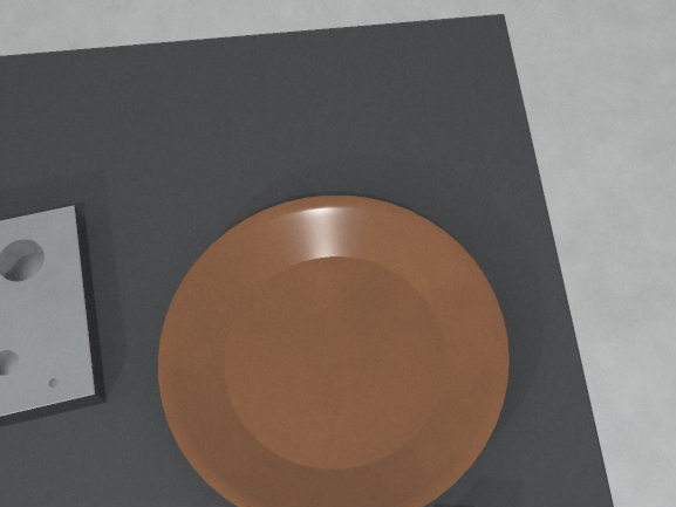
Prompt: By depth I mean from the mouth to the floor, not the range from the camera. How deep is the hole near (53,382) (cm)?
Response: 0.3

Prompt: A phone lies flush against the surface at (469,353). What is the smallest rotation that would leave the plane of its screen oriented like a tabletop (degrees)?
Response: 27

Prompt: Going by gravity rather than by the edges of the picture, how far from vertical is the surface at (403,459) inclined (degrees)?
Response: 63

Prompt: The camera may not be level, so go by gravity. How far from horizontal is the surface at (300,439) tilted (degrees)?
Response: 0

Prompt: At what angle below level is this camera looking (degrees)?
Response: 65

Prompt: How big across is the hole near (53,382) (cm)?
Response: 0.6

